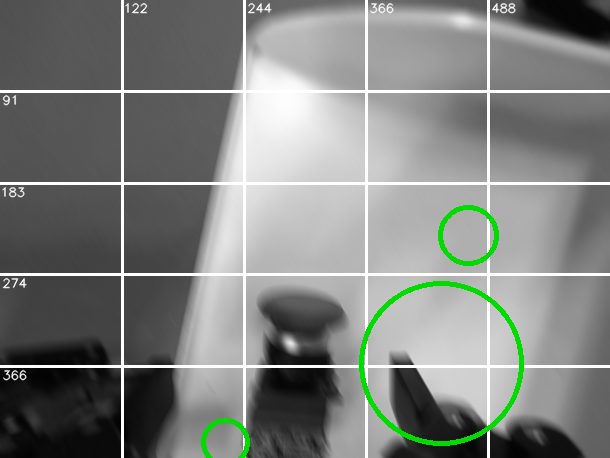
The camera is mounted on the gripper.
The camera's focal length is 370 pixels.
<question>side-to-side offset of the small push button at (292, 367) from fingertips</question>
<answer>Right by 0.2 inches</answer>
